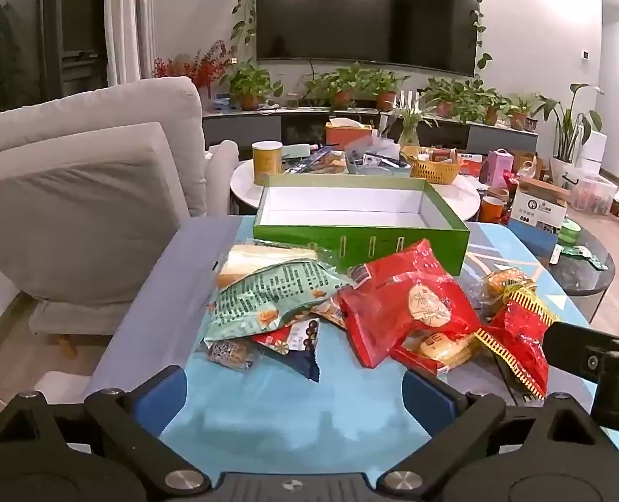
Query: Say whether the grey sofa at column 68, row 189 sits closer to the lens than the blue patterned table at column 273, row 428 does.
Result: No.
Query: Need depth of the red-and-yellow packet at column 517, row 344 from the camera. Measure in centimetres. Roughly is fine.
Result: Its depth is about 30 centimetres.
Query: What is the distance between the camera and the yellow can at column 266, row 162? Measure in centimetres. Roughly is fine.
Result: About 103 centimetres.
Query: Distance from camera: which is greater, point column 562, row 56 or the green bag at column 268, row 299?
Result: Point column 562, row 56 is the farther one.
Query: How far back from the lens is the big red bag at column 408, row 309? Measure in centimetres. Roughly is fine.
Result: About 34 centimetres from the camera.
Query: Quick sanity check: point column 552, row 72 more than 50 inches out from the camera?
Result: Yes.
